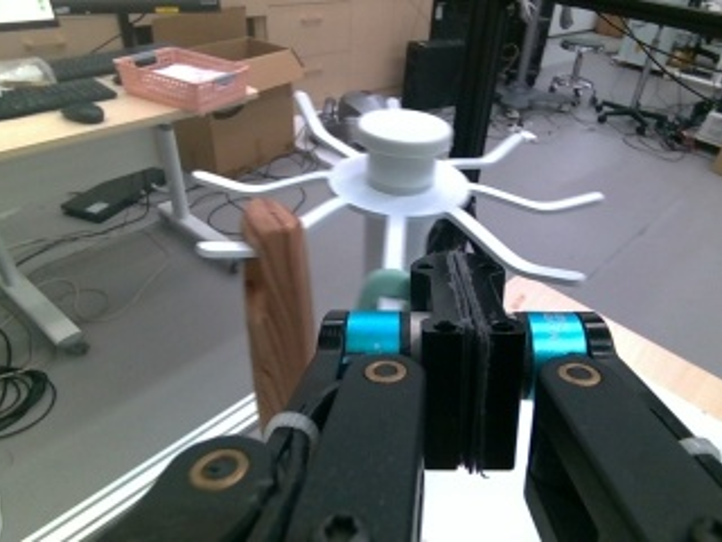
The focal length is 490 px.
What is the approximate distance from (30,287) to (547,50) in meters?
3.944

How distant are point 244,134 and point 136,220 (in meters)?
0.640

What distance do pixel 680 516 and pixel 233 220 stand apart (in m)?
2.139

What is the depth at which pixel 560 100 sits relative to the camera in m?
3.398

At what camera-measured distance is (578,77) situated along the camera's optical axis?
3.482 meters

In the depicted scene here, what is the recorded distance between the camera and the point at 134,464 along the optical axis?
1220 mm

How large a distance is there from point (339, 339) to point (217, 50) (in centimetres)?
254.6

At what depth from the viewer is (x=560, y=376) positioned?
7.0cm

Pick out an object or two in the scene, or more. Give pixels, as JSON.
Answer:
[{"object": "wooden handle", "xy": [276, 306]}]

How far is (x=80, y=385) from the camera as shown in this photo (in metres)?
1.405

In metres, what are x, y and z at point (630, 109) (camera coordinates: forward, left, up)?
(3.241, -1.883, 1.129)

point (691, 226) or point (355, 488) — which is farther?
point (691, 226)

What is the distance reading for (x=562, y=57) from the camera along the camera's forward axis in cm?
402.1

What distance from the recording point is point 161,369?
4.762 feet

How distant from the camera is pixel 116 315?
1626mm

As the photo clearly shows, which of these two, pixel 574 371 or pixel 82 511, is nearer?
pixel 574 371

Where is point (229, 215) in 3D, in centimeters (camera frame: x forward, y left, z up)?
(212.8, 55.0, 23.4)
